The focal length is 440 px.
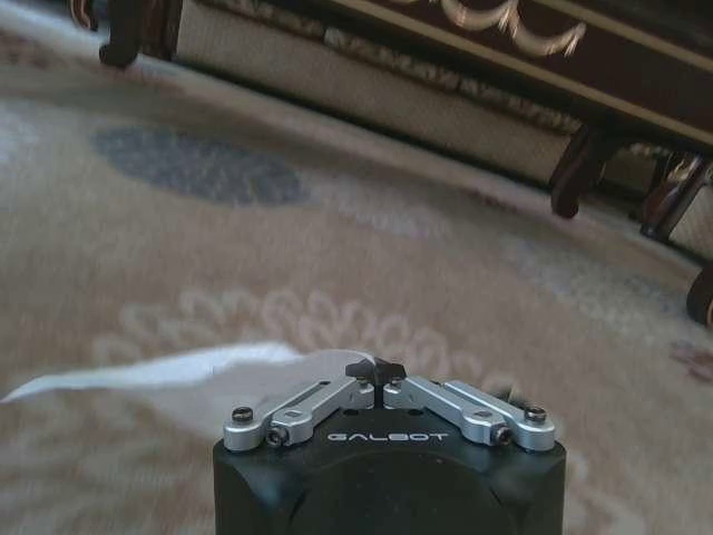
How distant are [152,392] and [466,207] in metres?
0.959

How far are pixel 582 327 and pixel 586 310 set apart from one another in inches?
3.54

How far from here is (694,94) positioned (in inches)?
26.53

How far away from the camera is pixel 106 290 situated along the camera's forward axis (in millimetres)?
377

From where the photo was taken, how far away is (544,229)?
1.207 metres

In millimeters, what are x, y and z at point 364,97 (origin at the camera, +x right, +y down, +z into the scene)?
(53, -695, 1750)

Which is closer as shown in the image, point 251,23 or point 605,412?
point 605,412

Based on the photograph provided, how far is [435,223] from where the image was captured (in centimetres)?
89.4

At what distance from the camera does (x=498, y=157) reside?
6.050 feet

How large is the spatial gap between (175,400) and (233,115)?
1.090 metres

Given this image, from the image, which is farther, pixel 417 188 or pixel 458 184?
pixel 458 184

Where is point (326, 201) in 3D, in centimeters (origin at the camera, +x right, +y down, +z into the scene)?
(-4.5, -12.6, 79.7)

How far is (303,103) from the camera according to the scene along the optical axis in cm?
178.2

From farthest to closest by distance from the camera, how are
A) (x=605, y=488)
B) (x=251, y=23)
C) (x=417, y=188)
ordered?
(x=251, y=23) → (x=417, y=188) → (x=605, y=488)

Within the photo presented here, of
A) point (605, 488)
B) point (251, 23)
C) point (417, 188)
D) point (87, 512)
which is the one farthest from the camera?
point (251, 23)

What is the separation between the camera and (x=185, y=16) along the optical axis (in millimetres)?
1632

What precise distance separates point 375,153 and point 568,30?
81.0 cm

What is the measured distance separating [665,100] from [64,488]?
87.5cm

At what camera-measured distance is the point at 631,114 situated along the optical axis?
2.278ft

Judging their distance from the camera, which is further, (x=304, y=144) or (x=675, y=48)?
(x=304, y=144)

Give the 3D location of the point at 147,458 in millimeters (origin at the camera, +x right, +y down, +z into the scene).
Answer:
(-119, 110, 253)

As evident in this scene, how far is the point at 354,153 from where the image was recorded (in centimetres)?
129.2

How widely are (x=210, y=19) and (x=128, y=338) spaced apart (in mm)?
1679
